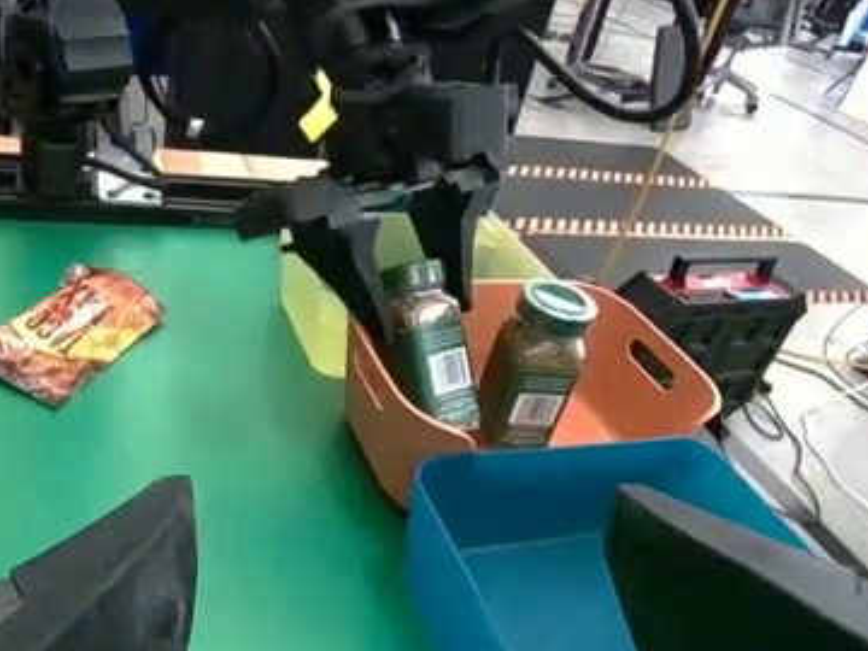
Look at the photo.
**Which side of the image would the jar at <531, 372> move toward on its way to the brown crinkly sachet, the left or the right?
A. left B. right**
A. left

**In image coordinates, must the jar move up or down to reach the blue bin at <514, 601>?
A. up B. down**
B. down

**If the robot moves its gripper to the left, does the gripper head toward the blue bin at <514, 601>?
A. Yes B. No**
B. No

**To be placed on the brown crinkly sachet, does the blue bin at <514, 601> have to go down or up in the frame?
A. down B. up**
B. up

